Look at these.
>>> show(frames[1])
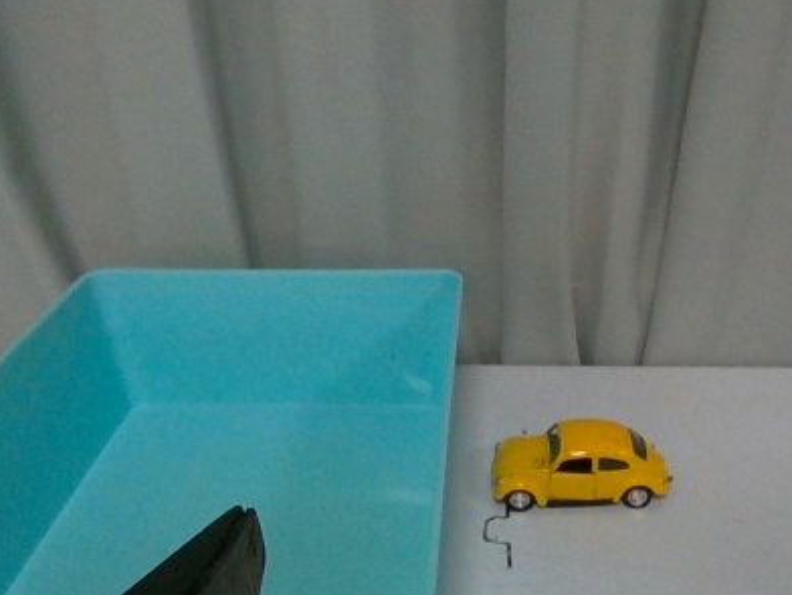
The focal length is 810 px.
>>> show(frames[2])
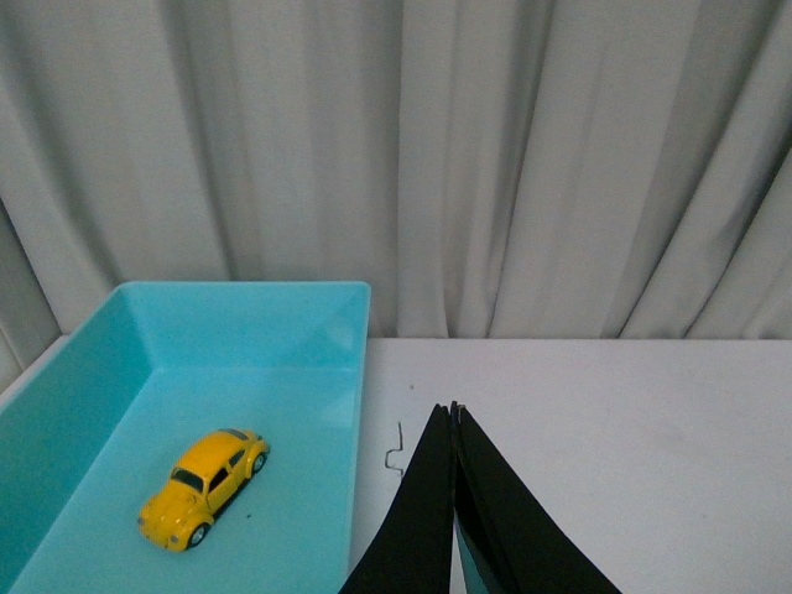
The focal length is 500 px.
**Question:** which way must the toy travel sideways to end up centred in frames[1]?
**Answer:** left

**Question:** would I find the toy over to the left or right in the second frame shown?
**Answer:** left

